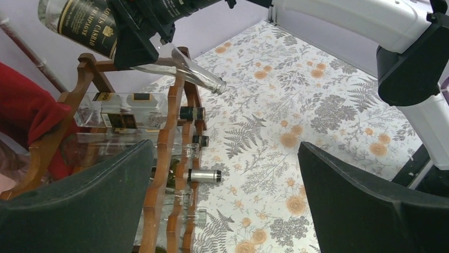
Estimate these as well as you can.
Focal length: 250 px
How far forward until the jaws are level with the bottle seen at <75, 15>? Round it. 26 cm
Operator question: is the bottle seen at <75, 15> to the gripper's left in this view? yes
